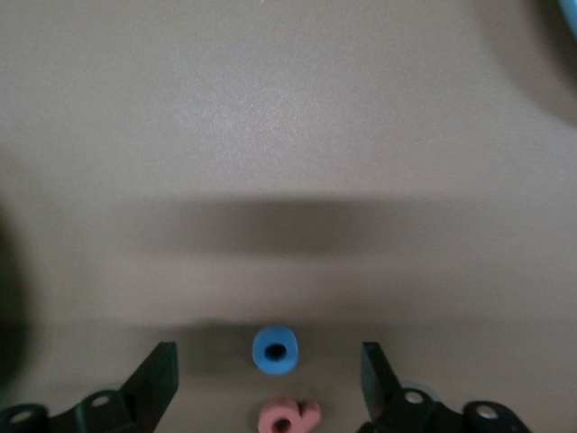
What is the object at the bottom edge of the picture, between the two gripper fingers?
a pink piece with a hole
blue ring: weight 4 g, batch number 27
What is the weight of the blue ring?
4 g
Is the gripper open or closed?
It is open.
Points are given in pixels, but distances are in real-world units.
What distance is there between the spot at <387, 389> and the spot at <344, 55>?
~15.0 cm.
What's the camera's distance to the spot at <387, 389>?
~11.5 cm.
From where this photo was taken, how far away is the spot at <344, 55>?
~17.3 cm.
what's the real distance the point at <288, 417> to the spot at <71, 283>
~13.7 cm.
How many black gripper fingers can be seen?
There are two black gripper fingers.
